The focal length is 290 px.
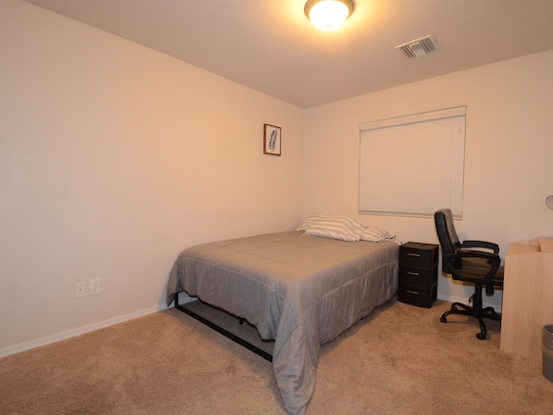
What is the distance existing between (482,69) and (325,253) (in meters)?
2.54

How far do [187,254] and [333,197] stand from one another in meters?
2.29

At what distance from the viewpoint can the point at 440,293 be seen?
3250 millimetres

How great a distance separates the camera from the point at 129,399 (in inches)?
67.2

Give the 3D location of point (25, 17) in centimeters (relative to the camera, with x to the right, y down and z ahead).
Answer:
(-182, -138, 215)

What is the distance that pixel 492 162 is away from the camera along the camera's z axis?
2.89 m

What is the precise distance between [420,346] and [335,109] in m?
3.22

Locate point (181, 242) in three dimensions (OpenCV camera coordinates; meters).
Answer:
(-1.01, 0.37, 3.10)

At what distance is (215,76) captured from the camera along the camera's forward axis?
10.9ft

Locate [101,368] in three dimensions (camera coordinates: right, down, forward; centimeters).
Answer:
(-119, 110, 200)

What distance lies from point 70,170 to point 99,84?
2.54ft

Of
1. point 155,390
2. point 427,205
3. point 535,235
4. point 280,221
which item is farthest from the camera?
point 280,221

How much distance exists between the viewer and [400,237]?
3564mm

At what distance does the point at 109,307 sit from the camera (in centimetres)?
263

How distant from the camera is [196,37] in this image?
254 cm

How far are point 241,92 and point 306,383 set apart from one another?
10.5 ft

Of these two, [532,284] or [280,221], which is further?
[280,221]

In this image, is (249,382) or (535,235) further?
(535,235)

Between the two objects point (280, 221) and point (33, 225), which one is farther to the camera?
point (280, 221)

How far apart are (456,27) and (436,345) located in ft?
8.43

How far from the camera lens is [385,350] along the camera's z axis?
217cm

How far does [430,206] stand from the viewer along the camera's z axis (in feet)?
11.0

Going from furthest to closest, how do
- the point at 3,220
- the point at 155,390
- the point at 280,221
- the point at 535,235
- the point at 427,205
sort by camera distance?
1. the point at 280,221
2. the point at 427,205
3. the point at 535,235
4. the point at 3,220
5. the point at 155,390
